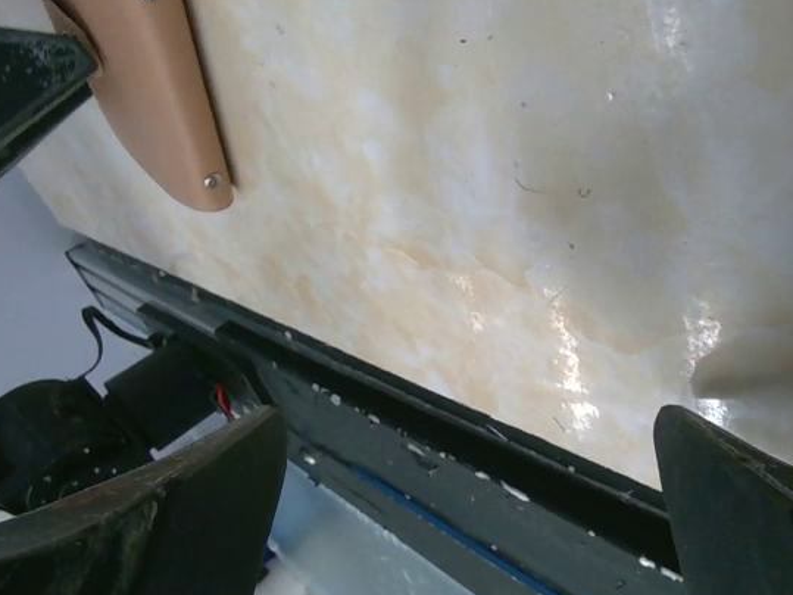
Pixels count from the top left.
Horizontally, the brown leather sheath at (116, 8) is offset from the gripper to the left.
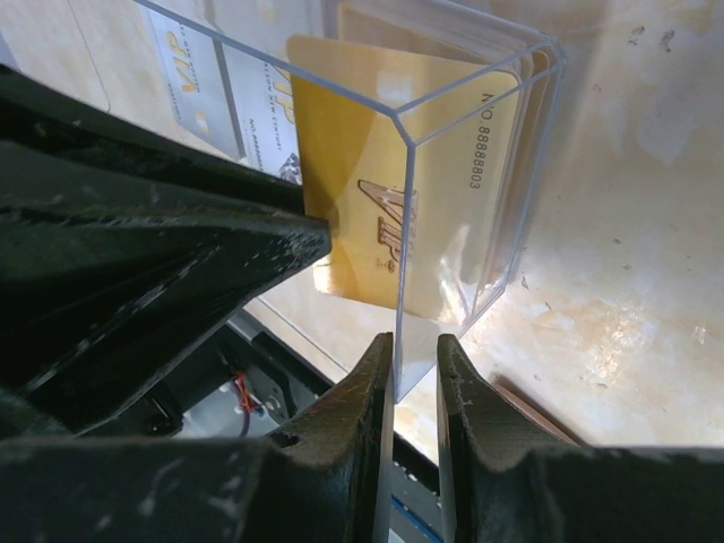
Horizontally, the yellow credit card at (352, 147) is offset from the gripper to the left.
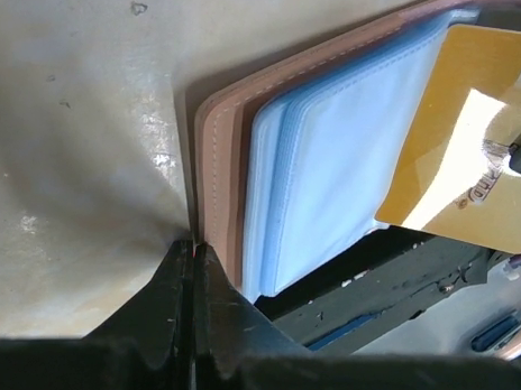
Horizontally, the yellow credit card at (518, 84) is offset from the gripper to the right.
